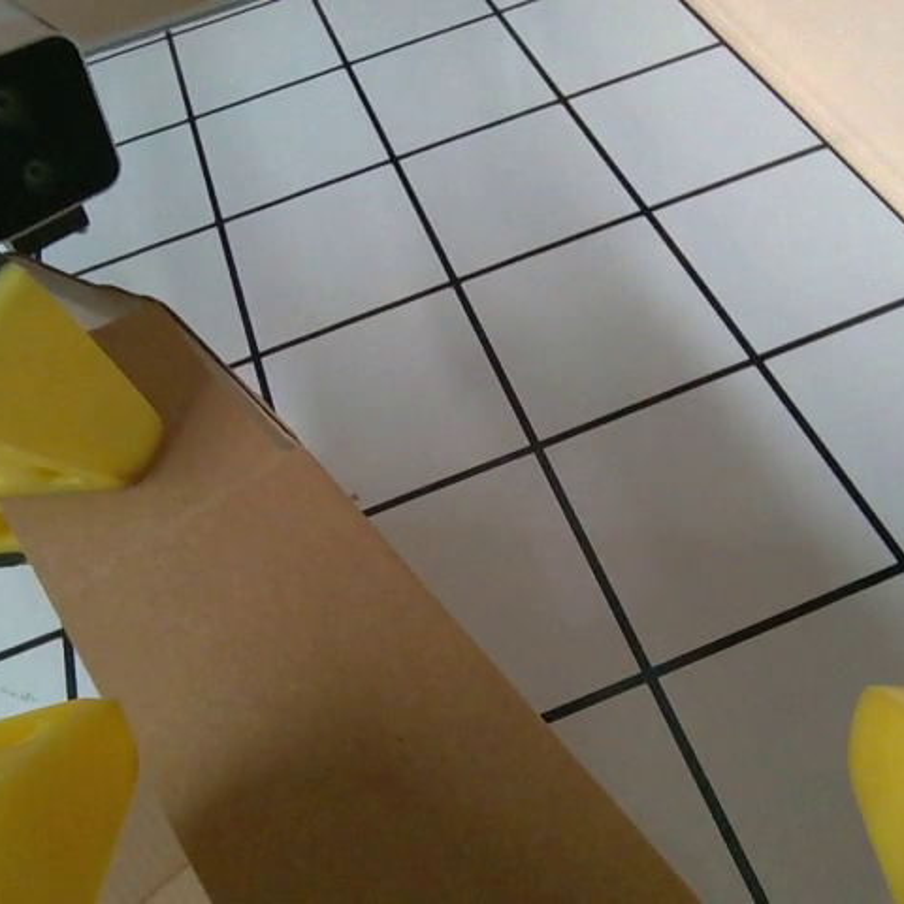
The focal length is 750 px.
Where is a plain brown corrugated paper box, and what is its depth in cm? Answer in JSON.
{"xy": [339, 752], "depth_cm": 10.6}
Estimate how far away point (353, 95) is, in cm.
43.9
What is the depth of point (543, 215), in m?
0.369
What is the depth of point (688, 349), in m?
0.318
